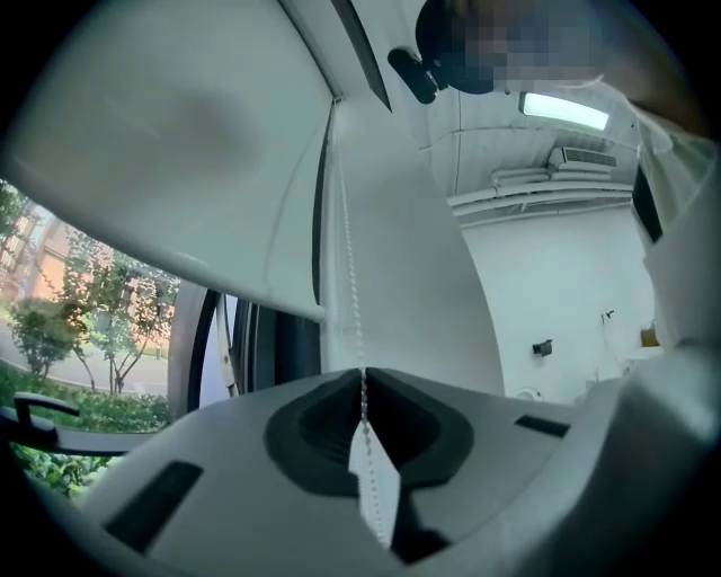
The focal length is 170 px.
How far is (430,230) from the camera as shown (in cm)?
23.6

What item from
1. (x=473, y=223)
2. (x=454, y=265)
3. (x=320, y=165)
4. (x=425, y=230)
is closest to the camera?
(x=454, y=265)

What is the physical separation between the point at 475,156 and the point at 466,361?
6.417 ft

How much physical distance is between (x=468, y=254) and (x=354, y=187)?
262 millimetres

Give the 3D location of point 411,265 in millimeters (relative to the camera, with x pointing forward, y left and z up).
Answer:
(230, -71, 30)

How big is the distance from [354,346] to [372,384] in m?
0.129

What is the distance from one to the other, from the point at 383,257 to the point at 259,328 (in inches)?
7.65

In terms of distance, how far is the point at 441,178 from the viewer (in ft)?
4.860

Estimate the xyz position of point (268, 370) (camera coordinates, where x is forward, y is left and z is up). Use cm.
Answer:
(18.1, 11.3, -10.2)

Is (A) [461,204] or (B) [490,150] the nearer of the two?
(B) [490,150]

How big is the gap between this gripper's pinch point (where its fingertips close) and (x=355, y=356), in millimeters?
116

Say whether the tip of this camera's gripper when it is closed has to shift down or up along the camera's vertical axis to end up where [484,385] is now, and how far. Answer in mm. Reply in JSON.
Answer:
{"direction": "down", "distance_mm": 59}

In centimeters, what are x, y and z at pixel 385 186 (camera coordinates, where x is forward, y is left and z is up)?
(29.9, -4.8, 19.4)

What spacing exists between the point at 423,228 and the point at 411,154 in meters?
0.214

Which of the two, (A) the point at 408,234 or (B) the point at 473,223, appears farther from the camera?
(B) the point at 473,223

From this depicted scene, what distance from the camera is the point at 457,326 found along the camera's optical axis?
0.184 metres

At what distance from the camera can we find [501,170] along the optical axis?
1281 mm

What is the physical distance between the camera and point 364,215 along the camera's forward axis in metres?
0.292

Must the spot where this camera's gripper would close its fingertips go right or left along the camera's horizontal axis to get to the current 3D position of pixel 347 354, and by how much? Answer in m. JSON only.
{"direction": "left", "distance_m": 0.026}

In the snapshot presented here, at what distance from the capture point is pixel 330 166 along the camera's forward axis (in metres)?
0.398

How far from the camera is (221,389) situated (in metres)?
0.207

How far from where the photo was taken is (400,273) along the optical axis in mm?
232

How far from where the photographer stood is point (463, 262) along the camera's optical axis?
20.4cm

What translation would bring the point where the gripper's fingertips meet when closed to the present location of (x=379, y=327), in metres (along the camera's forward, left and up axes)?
(0.109, -0.016, 0.000)

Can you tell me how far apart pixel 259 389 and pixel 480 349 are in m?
0.258

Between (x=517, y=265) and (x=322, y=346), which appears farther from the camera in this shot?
(x=517, y=265)

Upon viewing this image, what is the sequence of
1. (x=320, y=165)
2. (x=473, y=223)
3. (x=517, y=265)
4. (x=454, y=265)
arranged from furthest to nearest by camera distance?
(x=473, y=223) → (x=517, y=265) → (x=320, y=165) → (x=454, y=265)
